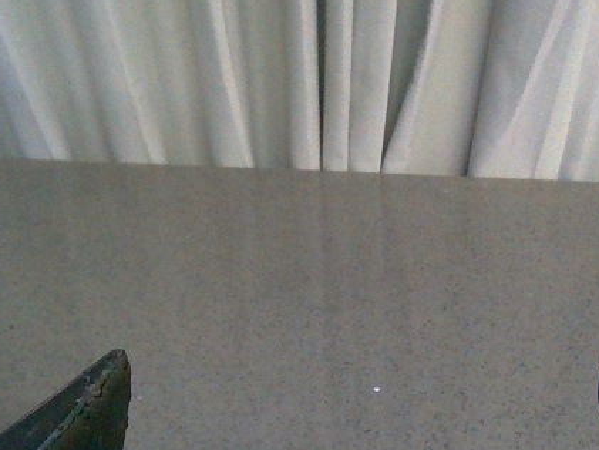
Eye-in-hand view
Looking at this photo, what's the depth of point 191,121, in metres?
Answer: 0.714 metres
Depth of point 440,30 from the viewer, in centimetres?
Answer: 56.2 centimetres
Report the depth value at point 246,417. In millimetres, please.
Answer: 368 millimetres
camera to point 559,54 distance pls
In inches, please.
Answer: 21.0 inches
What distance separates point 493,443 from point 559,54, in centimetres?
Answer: 37.8 centimetres
